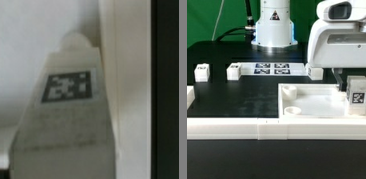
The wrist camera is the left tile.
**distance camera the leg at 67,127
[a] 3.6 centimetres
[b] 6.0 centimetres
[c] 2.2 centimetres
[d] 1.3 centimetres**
[b]

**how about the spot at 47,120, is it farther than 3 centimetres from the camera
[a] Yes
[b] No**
[a]

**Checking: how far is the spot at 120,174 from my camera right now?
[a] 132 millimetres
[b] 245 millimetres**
[a]

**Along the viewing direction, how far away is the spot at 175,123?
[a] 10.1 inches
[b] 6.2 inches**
[b]

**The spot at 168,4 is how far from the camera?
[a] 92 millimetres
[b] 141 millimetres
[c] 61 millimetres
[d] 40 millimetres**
[b]

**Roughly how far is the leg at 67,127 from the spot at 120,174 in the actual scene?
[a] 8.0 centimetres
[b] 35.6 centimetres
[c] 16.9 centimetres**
[a]

